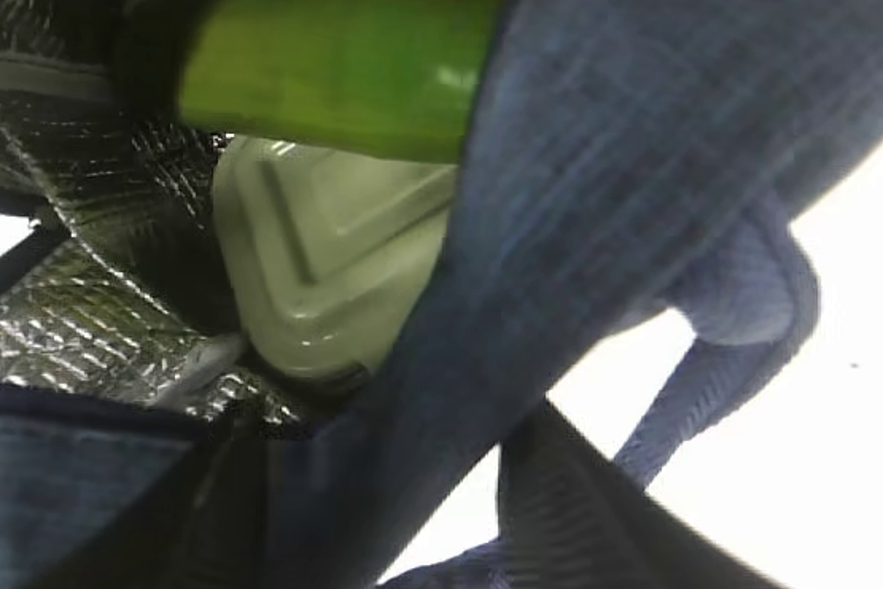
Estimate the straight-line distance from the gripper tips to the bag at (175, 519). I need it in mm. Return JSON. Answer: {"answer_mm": 44}
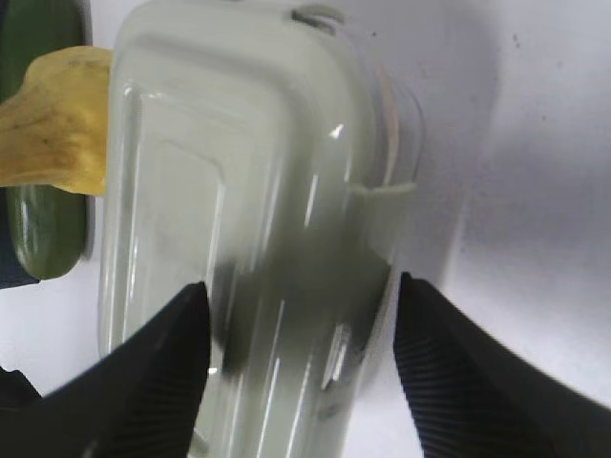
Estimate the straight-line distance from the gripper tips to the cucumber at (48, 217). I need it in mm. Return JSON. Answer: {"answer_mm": 224}
